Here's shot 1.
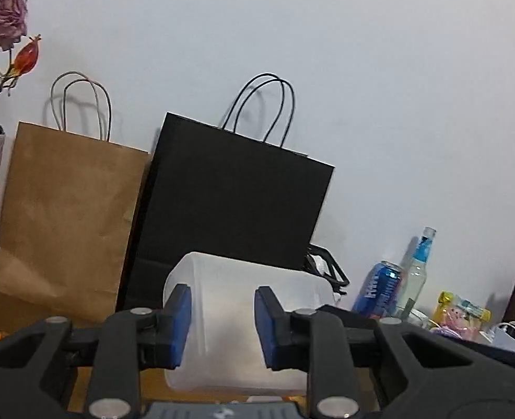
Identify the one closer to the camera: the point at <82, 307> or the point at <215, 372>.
the point at <215, 372>
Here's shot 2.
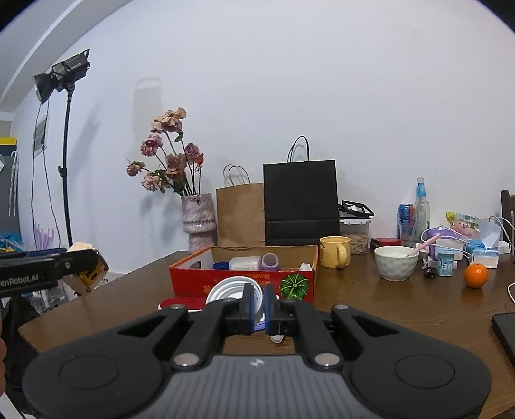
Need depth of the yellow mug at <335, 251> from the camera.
approximately 0.654 metres
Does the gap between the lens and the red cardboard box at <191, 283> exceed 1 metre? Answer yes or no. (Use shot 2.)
no
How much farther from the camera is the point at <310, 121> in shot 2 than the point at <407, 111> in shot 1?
0.116 metres
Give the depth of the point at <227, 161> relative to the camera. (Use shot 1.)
approximately 0.527 metres
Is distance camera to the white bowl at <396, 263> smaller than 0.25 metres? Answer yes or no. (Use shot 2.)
no
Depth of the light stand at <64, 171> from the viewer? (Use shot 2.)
approximately 0.796 metres
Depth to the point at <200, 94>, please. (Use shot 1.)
approximately 0.584 metres
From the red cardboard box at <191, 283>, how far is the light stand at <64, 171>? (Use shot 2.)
approximately 0.878 metres
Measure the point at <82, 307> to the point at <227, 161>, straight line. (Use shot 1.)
approximately 0.306 metres
